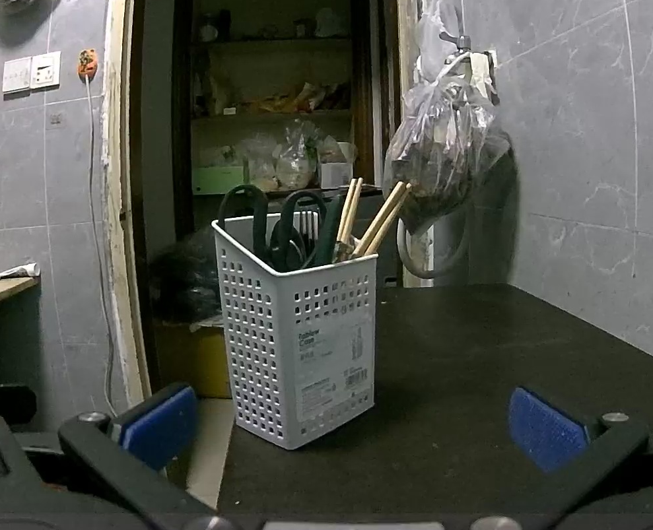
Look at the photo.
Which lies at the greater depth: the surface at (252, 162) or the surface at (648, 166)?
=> The surface at (252, 162) is farther.
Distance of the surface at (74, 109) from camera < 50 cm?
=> No.
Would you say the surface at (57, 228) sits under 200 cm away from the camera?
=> Yes.
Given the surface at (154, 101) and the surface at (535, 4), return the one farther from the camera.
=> That's the surface at (154, 101).
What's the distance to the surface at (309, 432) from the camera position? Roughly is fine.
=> 37 cm.
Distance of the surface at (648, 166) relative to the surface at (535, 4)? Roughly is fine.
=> approx 40 cm
